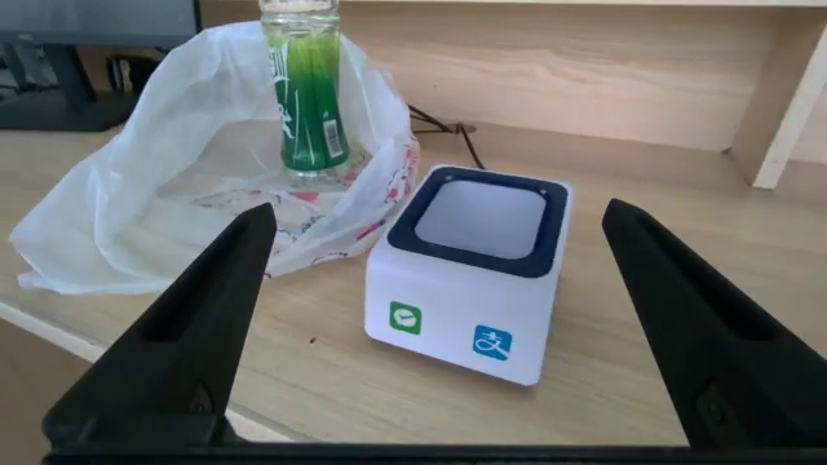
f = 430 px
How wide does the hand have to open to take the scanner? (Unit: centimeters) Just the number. 9.5
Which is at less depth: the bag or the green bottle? bag
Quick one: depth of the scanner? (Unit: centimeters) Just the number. 20.9
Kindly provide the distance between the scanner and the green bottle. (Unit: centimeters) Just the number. 27.6
